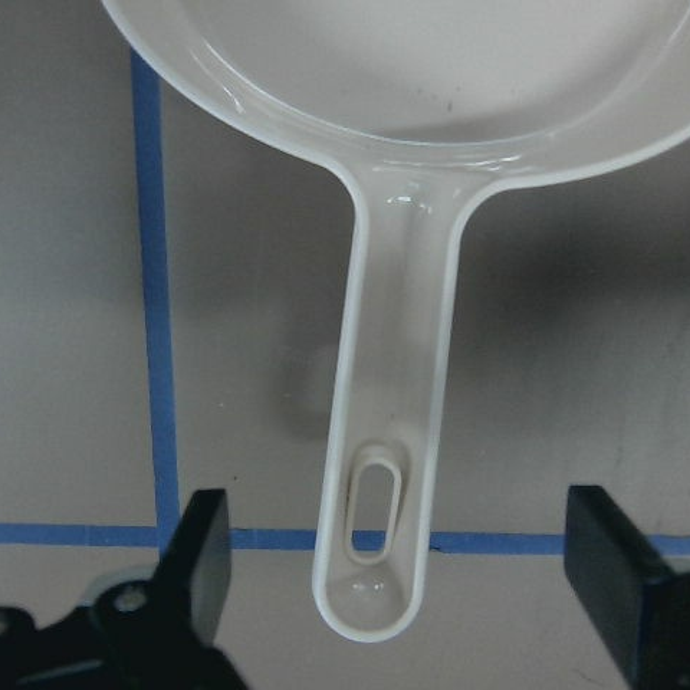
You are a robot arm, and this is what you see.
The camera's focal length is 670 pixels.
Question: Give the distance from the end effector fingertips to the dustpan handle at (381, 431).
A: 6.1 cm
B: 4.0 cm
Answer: B

